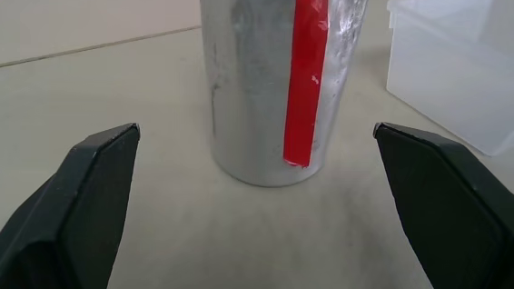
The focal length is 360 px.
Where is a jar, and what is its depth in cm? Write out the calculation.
Pixel: (282, 52)
Opposite edges: (202, 42), (356, 42)
Apparent size = 356 − 202 = 154 px
Actual size ≈ 5.0 cm
Depth = focal length × actual size / apparent size = 360 × 5.0 / 154 = 11.7 cm
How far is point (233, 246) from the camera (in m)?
0.12
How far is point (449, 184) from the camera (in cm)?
7.2
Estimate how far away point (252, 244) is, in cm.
12.4
